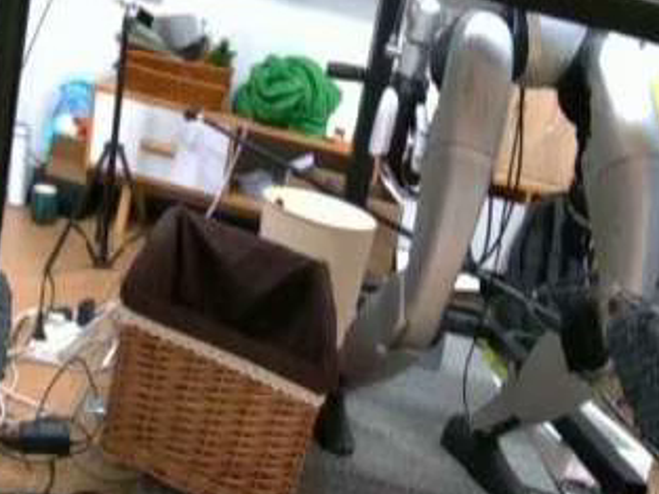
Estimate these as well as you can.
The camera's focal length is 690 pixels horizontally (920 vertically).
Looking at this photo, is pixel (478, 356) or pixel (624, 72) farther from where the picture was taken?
pixel (478, 356)
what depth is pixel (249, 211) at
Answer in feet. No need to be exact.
8
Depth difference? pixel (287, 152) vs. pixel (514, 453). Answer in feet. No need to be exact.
3
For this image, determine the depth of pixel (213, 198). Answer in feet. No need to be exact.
8
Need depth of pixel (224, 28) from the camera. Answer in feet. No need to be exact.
8
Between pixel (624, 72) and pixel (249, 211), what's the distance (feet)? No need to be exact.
5
